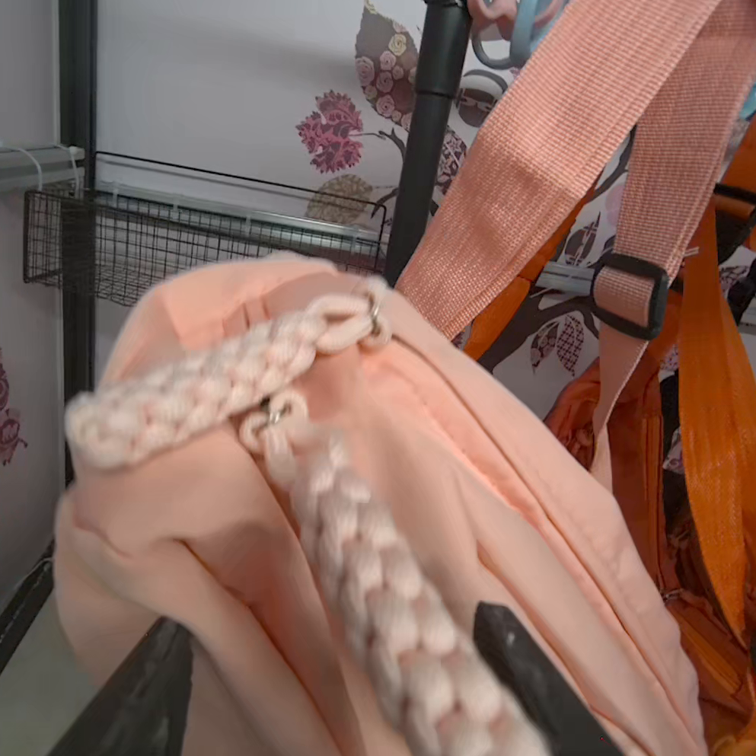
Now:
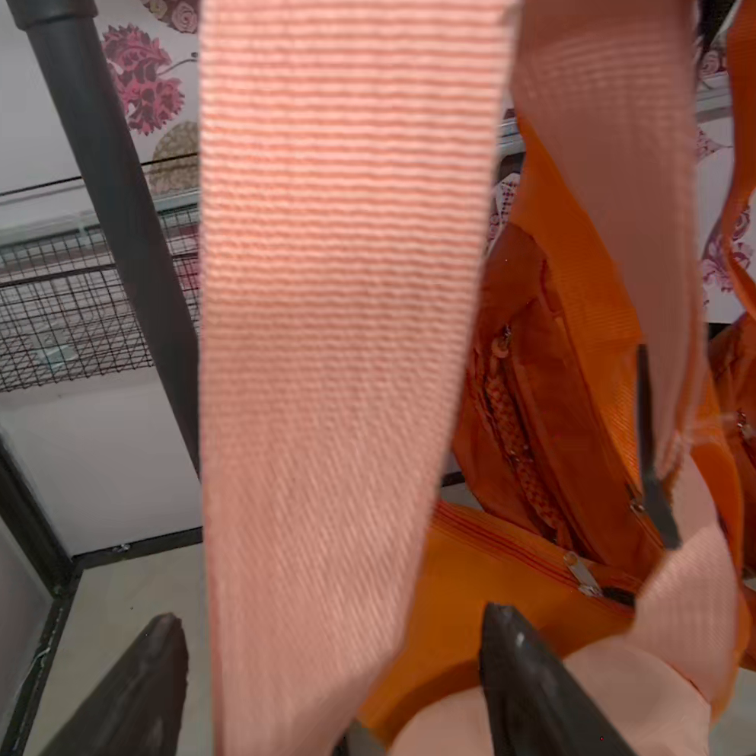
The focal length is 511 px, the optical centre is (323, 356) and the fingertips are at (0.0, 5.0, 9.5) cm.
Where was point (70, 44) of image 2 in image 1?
[435, 116]
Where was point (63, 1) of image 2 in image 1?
[444, 83]
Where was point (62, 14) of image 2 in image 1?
[441, 92]
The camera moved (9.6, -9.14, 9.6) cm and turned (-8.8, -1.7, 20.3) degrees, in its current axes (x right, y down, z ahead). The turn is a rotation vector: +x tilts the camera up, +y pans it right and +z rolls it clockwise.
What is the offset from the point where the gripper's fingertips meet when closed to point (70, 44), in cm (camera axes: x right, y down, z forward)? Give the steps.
Same point in image 1: (435, 116)
Lens distortion: small
Corrected for the turn = (435, 116) rotated by (8.8, 1.7, -20.3) degrees = (348, -18)
Parallax in x = 348 - 70 = 278 px
Pixels from centre = 348 - 323 = 25 px
Depth = (focal length * move right - pixels from centre * move ahead) / parallax = (511 * 9.6 - 25 * 9.6) / 278 = (4905.6 - 240) / 278 = 4665.6 / 278 = 16.8 cm
Right of the camera ≈ -8.4 cm
Down from the camera ≈ -9.6 cm
Offset = (right, down, depth) - fingertips = (-8.4, -9.6, 16.8) - (0.0, 5.0, 9.5) = (-8.4, -14.6, 7.3) cm
Is that point where the fingertips would close? no
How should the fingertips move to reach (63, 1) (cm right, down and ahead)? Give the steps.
Same point in image 1: (444, 83)
Lens distortion: small
Corrected for the turn = (444, 83) rotated by (8.8, 1.7, -20.3) degrees = (345, -60)
Parallax in x = 345 - 63 = 282 px
Pixels from centre = 345 - 323 = 22 px
Depth = (focal length * move right - pixels from centre * move ahead) / parallax = (511 * 9.6 - 22 * 9.6) / 282 = (4905.6 - 211.2) / 282 = 4694.4 / 282 = 16.6 cm
Right of the camera ≈ -8.5 cm
Down from the camera ≈ -10.8 cm
Offset = (right, down, depth) - fingertips = (-8.5, -10.8, 16.6) - (0.0, 5.0, 9.5) = (-8.5, -15.8, 7.1) cm
Is that point where the fingertips would close? no
